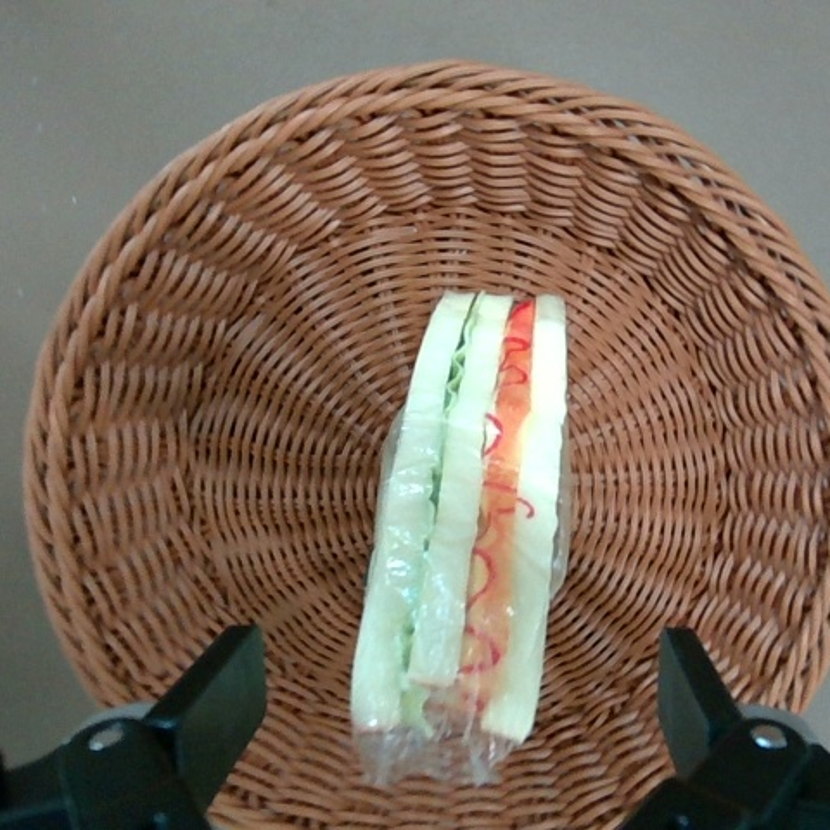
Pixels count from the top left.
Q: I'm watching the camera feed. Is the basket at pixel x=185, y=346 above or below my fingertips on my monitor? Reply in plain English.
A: The basket at pixel x=185, y=346 appears above the fingertips in the shot.
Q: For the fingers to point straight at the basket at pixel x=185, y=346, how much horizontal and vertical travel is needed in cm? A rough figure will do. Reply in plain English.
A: Approximately 11 centimetres to the left and 7 centimetres up.
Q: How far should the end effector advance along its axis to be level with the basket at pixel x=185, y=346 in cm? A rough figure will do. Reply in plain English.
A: Roughly 10 centimetres ahead of the tips.
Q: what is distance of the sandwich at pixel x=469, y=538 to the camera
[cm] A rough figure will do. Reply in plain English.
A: It's 18 centimetres away.
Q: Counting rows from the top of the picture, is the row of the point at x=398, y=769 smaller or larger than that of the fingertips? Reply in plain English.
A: The row number is larger for the point at x=398, y=769.
